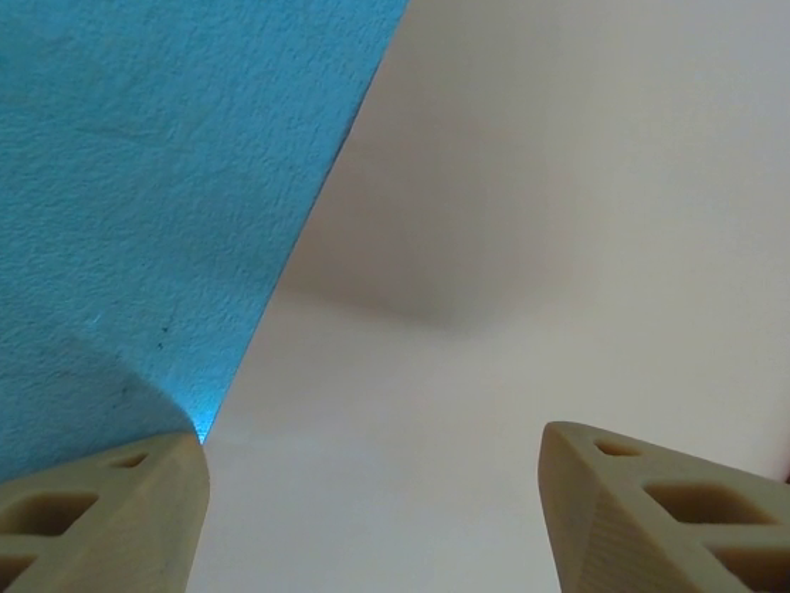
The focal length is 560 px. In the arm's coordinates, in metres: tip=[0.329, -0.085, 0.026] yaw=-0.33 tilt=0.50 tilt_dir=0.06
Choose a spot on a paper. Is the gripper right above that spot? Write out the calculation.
Paper: pixel (551, 196)
Spot straight below the gripper: (338, 418)
Offset right in the image ≈ 0.046 m
Offset up in the image ≈ 0.038 m
Image right, in the arm's axes = (cos(yaw), sin(yaw)) = (cos(-0.33), sin(-0.33)) = (0.946, -0.324)
Image up, in the arm's axes = (-sin(yaw), cos(yaw)) = (0.324, 0.946)
Move = offset right · image right + offset up · image up = 0.046 · (0.946, -0.324) + 0.038 · (0.324, 0.946) = (0.056, 0.021) m
New position = tip + move = (0.329, -0.085) + (0.056, 0.021) = (0.385, -0.064) m
Length of the move = √(0.056² + 0.021²) = 0.060 m
Lined up (within 0.02 m)? 0.060 ≥ 0.02, so no
